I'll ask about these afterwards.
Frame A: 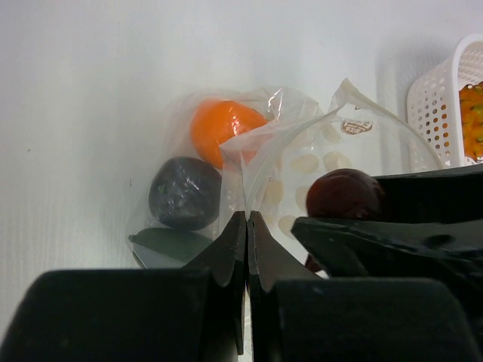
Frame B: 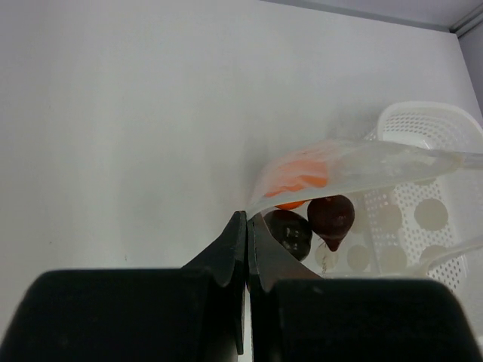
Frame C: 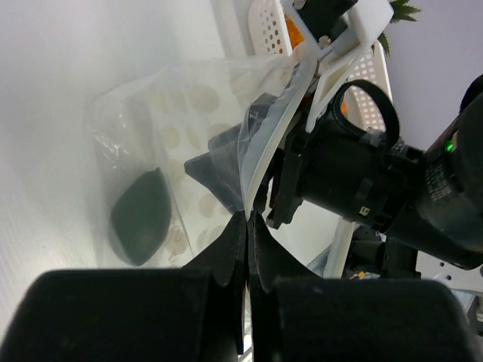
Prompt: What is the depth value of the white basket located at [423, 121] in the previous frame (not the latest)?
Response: 20.2 inches.

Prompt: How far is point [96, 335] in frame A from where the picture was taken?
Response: 1.2 inches.

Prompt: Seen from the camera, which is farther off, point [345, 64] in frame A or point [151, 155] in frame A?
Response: Point [345, 64] in frame A.

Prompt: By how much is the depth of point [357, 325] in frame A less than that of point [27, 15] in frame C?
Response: 9.5 inches.

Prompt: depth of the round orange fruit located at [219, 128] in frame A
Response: 9.8 inches.

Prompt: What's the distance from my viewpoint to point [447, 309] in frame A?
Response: 1.2 inches.

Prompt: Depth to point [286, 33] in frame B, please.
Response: 21.0 inches.

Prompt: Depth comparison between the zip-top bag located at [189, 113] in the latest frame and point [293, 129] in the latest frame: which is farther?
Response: The zip-top bag located at [189, 113] in the latest frame.

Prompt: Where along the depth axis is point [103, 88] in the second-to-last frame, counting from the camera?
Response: 16.0 inches.

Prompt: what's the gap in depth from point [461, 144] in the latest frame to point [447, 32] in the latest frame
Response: 18.6 inches.

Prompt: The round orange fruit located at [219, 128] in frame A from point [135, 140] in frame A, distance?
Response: 3.5 inches.

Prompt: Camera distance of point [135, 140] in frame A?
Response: 11.0 inches.

